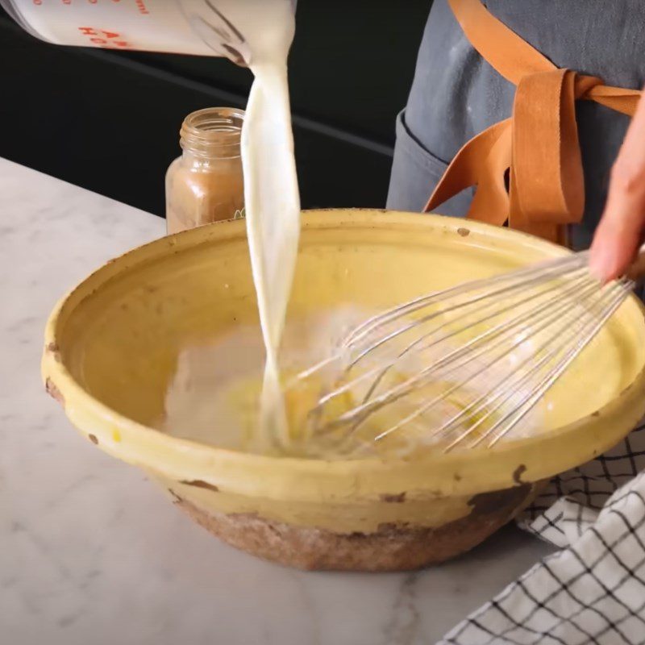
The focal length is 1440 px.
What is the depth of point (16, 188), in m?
1.029
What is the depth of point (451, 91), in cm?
91.0
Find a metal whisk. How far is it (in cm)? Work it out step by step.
Position in the image: (464, 358)
Endpoints: (307, 421), (634, 283)
Size in the image = √((634 - 307)² + (421 - 283)²) = 355 px
Physical size ≈ 18.1 cm
Distance = focal length × physical size / size in the image = 1440 × 18.1 / 355 = 73.4 cm
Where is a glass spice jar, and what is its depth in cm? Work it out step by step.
Position in the image: (206, 170)
Endpoints: (192, 226), (222, 107)
Size in the image = √((222 - 192)² + (226 - 107)²) = 123 px
Physical size ≈ 7.4 cm
Distance = focal length × physical size / size in the image = 1440 × 7.4 / 123 = 86.6 cm
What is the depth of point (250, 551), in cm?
66.0
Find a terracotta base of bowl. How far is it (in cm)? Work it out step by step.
Position in the image: (367, 544)
Endpoints: (193, 518), (534, 496)
Size in the image = √((534 - 193)² + (518 - 496)²) = 342 px
Physical size ≈ 15.2 cm
Distance = focal length × physical size / size in the image = 1440 × 15.2 / 342 = 64.0 cm
